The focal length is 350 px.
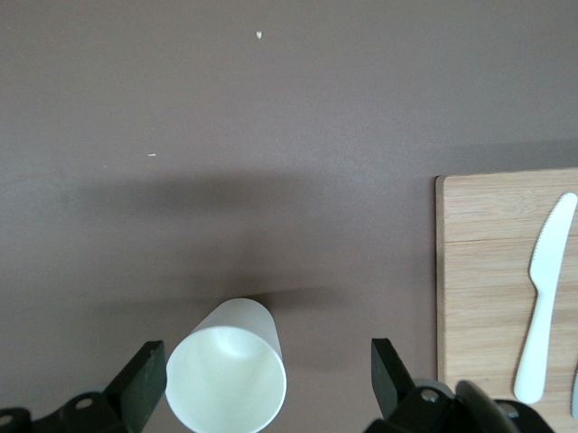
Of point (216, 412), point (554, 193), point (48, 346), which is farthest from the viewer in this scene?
point (48, 346)

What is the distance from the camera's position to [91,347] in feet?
0.966

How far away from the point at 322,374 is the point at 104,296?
196mm

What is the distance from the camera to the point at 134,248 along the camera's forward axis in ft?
0.939

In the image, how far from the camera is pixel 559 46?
272 millimetres

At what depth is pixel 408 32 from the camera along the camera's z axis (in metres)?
0.270

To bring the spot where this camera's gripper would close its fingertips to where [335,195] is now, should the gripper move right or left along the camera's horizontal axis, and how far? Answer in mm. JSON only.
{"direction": "right", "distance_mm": 47}

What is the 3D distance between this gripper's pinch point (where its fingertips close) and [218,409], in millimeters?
115

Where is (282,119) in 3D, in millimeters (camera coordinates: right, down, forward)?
(-7, -78, 276)

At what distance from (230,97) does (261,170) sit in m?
0.061

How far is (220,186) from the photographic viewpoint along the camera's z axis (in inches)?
11.08

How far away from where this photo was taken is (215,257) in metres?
0.287

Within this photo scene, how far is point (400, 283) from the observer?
290 millimetres

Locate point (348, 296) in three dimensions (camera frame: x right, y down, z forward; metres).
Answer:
(0.047, 0.065, 0.291)

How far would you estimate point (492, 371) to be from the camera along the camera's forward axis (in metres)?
0.284

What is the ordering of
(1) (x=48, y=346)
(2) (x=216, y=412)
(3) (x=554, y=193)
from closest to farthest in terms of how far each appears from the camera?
1. (2) (x=216, y=412)
2. (3) (x=554, y=193)
3. (1) (x=48, y=346)

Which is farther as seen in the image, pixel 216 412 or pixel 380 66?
pixel 380 66

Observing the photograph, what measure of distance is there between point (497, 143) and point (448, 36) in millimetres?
93

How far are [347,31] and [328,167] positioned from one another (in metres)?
0.106

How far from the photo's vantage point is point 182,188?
281 millimetres

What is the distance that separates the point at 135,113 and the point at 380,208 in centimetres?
21.1

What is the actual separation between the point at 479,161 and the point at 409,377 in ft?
0.728

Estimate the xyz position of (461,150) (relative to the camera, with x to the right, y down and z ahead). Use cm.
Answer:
(13.7, -5.5, 27.9)

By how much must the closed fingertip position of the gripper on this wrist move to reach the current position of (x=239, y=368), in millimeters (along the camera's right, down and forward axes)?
(-31, 62, 118)

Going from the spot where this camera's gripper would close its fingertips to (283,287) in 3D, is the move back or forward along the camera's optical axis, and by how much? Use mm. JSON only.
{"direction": "forward", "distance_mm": 127}

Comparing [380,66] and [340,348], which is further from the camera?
[340,348]
